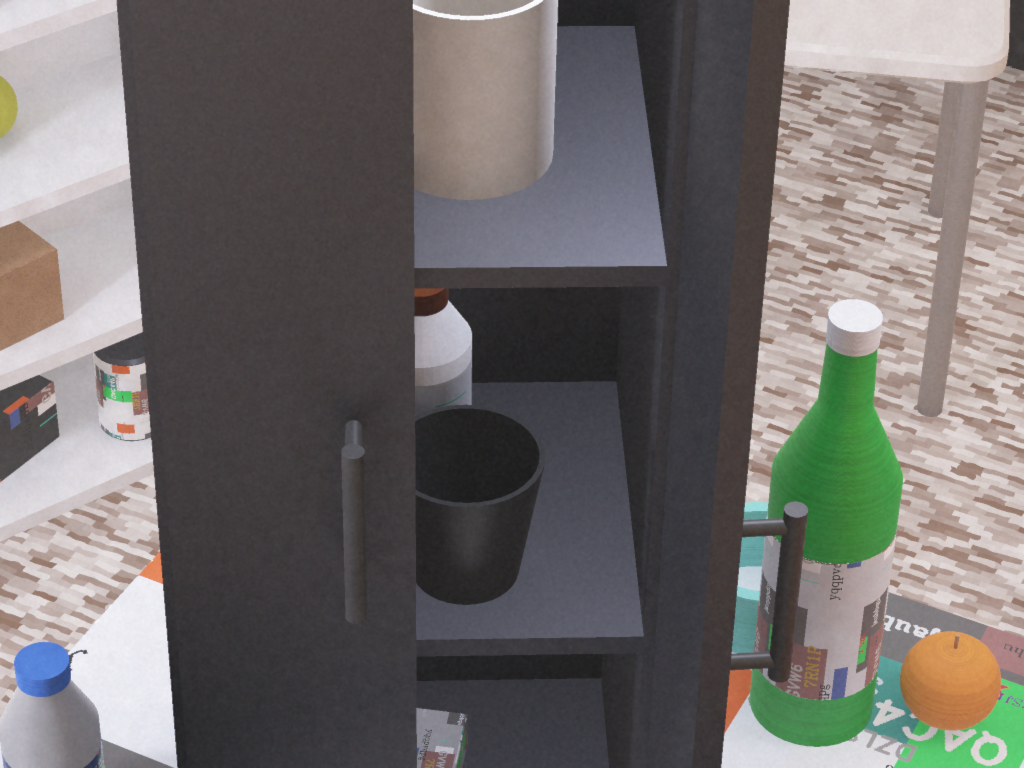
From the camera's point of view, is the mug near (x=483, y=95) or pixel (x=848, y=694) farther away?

Pixel (x=848, y=694)

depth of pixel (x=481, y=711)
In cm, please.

176 centimeters

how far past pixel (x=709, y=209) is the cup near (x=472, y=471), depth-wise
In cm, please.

28 centimeters

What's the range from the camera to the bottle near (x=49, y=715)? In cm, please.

158 centimeters

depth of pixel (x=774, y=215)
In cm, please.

345 centimeters

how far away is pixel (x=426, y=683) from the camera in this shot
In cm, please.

178 centimeters

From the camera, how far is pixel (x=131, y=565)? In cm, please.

295 centimeters

